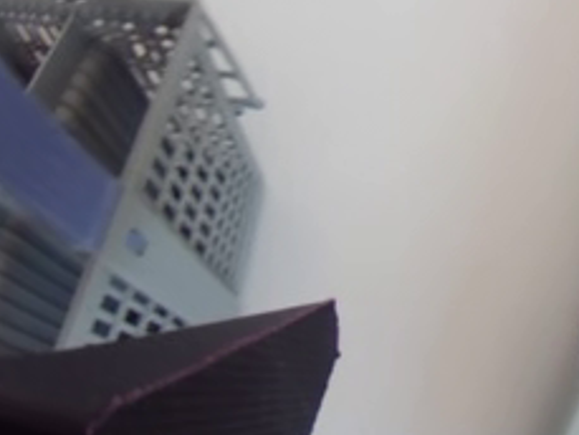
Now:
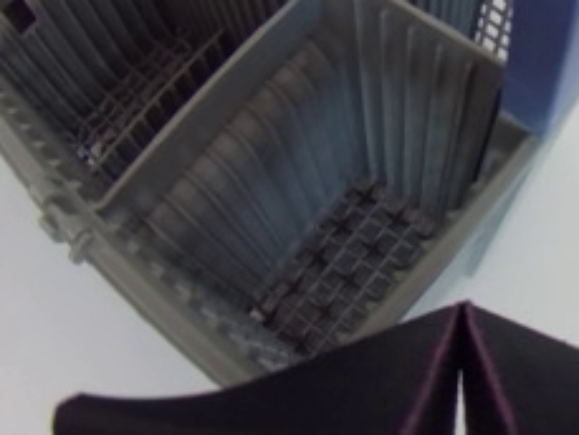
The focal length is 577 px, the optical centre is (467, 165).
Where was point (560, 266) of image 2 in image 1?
[303, 275]
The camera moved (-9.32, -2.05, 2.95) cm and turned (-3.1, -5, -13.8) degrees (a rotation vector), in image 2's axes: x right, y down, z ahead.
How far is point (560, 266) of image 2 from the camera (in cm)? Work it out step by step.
Same point in image 1: (303, 275)
Lens distortion: too large to triangulate
Estimated depth ≈ 21.7 cm
